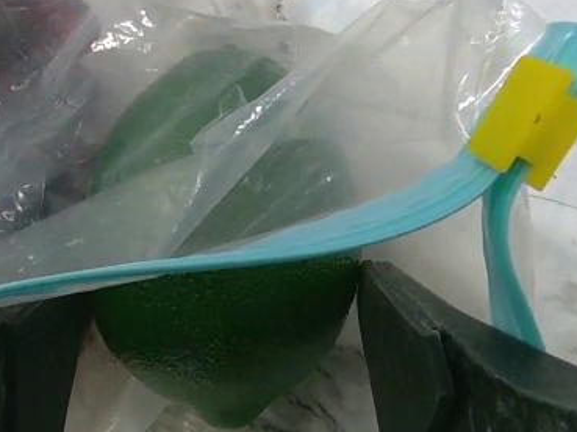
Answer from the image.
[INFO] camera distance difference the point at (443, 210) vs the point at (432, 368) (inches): 1
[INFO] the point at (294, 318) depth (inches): 5
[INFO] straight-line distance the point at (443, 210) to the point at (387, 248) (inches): 2
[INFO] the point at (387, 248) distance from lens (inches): 7
